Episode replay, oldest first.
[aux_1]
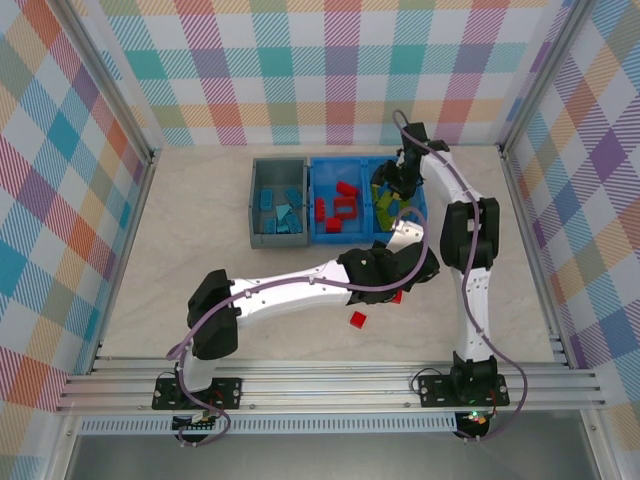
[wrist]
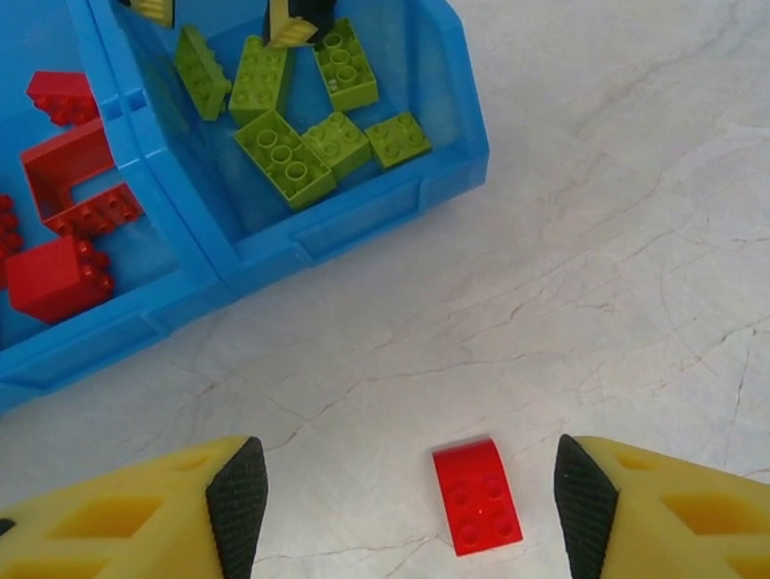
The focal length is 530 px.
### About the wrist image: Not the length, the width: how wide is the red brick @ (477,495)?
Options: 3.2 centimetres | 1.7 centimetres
3.2 centimetres

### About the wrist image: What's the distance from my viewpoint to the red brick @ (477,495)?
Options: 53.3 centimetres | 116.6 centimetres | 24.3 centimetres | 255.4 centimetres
24.3 centimetres

